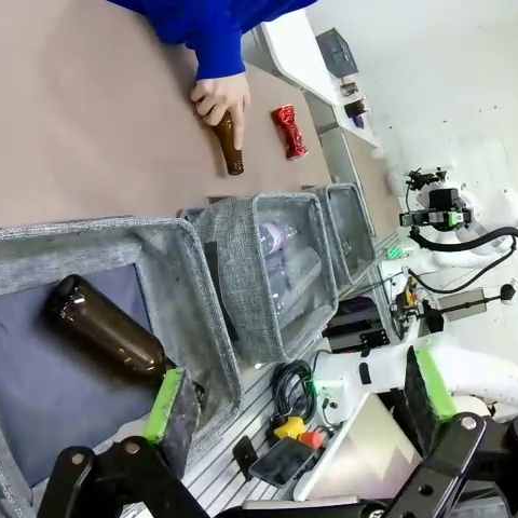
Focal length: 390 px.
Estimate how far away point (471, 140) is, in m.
3.09
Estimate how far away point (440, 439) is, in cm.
8.6
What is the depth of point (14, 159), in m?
0.30
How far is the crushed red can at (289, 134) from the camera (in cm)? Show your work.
True span ≈ 12.5 cm
Endpoints: (281, 107), (297, 158)
Apparent span = √((297 - 281)² + (158 - 107)²) = 53 px
Depth = focal length · true span / apparent span = 390 · 12.5 / 53 = 92.0 cm
